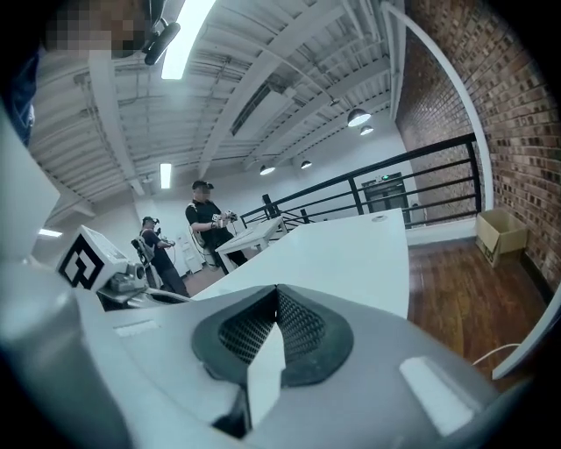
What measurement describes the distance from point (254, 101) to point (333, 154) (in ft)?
13.995

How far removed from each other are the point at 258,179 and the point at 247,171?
20.29 inches

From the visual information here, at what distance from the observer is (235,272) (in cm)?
53.7

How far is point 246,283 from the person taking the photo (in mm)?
423

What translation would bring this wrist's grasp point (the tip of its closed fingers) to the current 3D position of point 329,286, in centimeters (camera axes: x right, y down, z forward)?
(11.8, 10.1, 16.9)

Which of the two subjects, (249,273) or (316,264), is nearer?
(316,264)

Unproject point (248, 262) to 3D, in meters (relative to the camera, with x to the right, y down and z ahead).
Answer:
(-0.153, 0.202, 0.596)

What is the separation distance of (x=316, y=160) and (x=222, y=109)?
459.1 cm

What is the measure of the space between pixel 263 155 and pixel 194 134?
307.0 centimetres

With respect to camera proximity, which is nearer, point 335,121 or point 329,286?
point 329,286

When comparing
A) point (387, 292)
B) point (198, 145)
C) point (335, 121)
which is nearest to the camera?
point (387, 292)

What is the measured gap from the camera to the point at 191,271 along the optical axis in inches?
126.35

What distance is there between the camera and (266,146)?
3801mm

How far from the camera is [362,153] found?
173.65 inches

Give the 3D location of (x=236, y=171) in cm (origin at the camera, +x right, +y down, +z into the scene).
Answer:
(-163.3, -175.7, 452.7)

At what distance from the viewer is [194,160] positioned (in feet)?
9.993

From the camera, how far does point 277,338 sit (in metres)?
0.190

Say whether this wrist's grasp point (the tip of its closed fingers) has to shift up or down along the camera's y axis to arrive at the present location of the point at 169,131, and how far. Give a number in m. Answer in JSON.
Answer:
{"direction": "up", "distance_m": 1.633}

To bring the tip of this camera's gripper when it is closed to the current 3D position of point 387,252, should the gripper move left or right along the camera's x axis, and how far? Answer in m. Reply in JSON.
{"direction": "right", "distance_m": 0.278}

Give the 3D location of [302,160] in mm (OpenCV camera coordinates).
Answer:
(993, -2685, 5712)

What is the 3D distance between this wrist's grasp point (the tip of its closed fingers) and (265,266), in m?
0.426

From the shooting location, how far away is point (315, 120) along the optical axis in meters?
3.565

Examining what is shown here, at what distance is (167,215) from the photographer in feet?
9.979

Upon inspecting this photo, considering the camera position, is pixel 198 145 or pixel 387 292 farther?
pixel 198 145

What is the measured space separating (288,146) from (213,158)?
3067 millimetres

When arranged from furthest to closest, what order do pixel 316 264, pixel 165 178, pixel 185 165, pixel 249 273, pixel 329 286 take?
1. pixel 185 165
2. pixel 165 178
3. pixel 249 273
4. pixel 316 264
5. pixel 329 286

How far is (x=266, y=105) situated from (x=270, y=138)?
1.765 meters
